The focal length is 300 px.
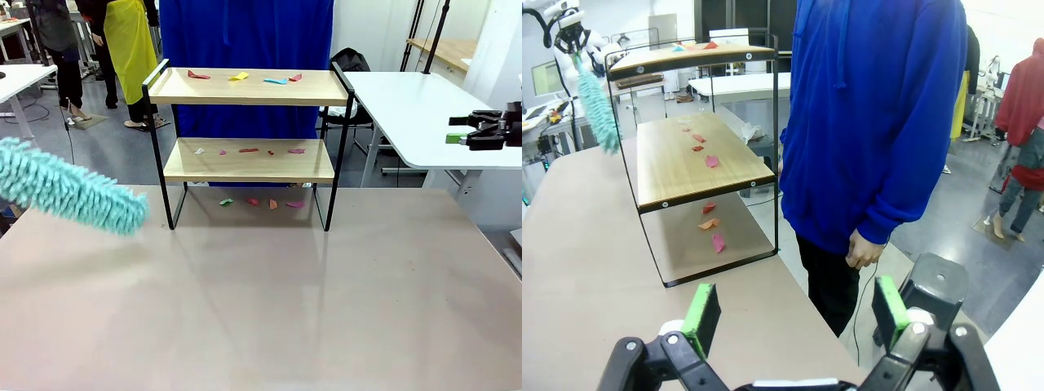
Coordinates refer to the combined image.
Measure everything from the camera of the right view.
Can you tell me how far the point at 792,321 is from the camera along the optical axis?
1.319 feet

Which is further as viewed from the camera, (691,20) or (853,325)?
(691,20)

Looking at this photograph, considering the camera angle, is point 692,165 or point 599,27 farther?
point 599,27

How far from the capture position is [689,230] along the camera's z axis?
575 millimetres

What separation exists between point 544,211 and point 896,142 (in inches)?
34.41

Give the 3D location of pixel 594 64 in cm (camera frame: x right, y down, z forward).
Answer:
(-149.7, -109.0, 179.8)

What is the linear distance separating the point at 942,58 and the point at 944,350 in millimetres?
441

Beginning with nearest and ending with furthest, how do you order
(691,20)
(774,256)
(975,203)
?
(774,256) < (975,203) < (691,20)

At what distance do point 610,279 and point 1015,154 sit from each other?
9.542ft

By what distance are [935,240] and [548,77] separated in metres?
3.645

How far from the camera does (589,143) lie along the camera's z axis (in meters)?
2.349

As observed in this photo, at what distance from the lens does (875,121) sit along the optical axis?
19.40 inches

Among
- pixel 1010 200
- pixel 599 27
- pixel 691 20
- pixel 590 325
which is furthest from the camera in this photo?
pixel 691 20

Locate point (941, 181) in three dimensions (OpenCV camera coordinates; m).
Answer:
(1.523, -0.204, 2.557)

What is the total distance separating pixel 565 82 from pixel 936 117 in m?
2.289

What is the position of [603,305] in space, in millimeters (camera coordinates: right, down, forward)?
(-297, 171, 399)

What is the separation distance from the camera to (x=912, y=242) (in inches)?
72.08

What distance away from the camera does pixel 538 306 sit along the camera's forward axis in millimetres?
370

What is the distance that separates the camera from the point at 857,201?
59.7 centimetres

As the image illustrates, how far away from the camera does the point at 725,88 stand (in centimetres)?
178.3

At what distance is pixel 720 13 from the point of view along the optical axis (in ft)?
18.946

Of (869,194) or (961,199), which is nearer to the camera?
(869,194)

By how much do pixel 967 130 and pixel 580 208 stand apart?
15.641 feet
